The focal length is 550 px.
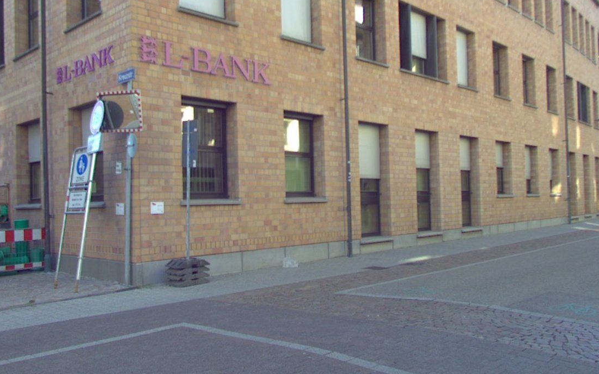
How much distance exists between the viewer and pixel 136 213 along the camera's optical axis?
9.64 metres

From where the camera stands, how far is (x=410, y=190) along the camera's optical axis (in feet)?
55.8

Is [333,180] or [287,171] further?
[333,180]

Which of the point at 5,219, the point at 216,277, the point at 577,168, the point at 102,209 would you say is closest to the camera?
the point at 102,209

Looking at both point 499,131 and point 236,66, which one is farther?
point 499,131

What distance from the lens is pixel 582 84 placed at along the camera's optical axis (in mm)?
31845

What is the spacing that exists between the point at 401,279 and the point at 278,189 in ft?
11.6

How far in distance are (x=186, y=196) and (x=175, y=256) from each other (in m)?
1.29

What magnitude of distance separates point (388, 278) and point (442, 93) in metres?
9.64

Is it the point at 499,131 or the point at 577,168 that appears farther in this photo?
the point at 577,168

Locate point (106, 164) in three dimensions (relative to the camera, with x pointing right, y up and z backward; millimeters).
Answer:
(-3732, 428, -10219)

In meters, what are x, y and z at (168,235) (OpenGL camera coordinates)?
(-2.48, -0.89, -10.13)

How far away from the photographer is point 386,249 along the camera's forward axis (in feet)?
52.2

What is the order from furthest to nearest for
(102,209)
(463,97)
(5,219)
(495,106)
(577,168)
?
(577,168), (495,106), (463,97), (5,219), (102,209)

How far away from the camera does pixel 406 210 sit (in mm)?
16753

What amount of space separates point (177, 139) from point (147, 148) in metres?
0.75

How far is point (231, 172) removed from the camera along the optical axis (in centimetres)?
1179

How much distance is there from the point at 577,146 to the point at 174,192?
25985mm

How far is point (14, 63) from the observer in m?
13.3

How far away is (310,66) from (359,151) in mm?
2858

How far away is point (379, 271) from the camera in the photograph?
12.5m

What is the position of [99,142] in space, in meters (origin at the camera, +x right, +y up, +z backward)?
(-3.45, 0.75, -9.07)

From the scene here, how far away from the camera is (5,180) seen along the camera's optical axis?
1373 centimetres
